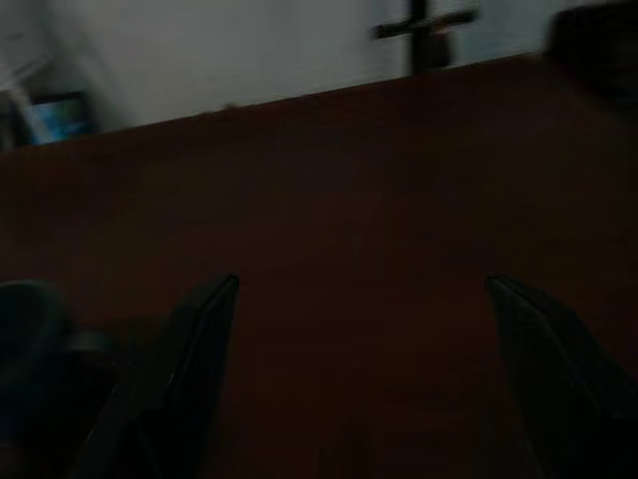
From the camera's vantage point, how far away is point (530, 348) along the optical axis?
8.4 cm

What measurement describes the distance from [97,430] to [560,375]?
8.2 centimetres

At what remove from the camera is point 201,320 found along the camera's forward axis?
0.079 meters

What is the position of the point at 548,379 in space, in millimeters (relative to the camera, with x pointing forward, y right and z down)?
(77, 45, 28)

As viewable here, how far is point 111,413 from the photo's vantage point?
6.6 centimetres

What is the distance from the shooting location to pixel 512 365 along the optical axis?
93mm

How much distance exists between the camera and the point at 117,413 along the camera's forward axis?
0.215 ft

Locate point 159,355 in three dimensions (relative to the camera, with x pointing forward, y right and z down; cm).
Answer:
(7.2, -2.8, 2.2)

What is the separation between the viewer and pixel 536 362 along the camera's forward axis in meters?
0.081

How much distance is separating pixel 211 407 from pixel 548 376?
0.220ft

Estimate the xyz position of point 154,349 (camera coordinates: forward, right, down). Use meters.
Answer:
(0.075, -0.030, 0.021)

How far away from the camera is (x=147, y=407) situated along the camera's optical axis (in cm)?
6.3

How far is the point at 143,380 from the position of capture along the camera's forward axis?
0.068m

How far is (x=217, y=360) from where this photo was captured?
87mm
